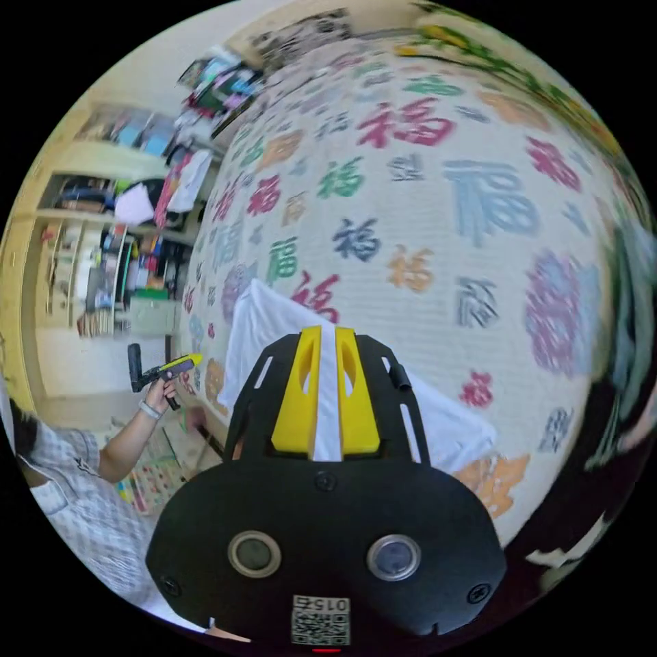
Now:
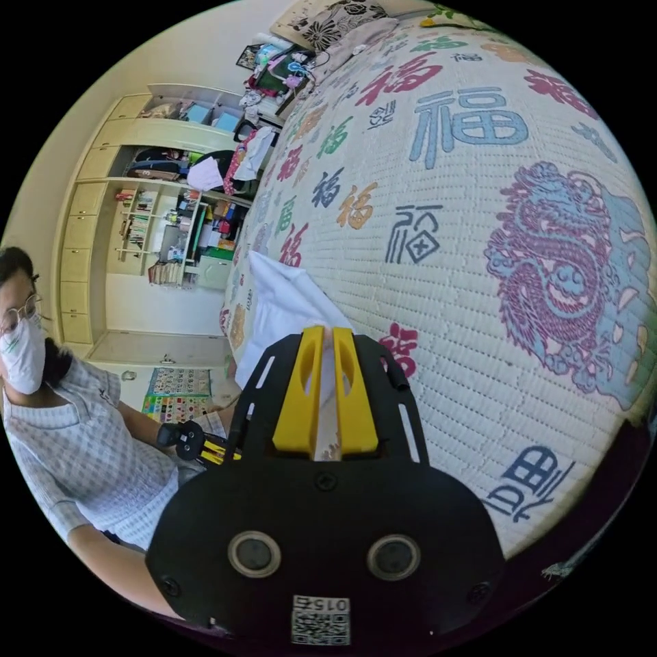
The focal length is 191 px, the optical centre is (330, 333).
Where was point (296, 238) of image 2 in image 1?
[320, 290]
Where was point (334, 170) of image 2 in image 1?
[361, 219]
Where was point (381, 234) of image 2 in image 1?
[449, 301]
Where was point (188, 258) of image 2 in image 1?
[117, 303]
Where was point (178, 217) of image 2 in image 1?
[103, 257]
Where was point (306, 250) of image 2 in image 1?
[345, 306]
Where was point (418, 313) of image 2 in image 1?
[489, 363]
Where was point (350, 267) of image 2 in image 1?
[420, 329]
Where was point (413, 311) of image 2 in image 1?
[486, 362]
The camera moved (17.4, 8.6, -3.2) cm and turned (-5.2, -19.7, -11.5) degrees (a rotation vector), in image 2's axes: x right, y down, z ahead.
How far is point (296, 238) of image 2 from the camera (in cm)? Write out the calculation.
In image 1: (320, 290)
Lens distortion: too large to triangulate
Estimated depth ~ 33.8 cm
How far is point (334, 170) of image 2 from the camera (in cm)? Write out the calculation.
In image 1: (361, 219)
Lens distortion: too large to triangulate
Estimated depth ~ 25.9 cm
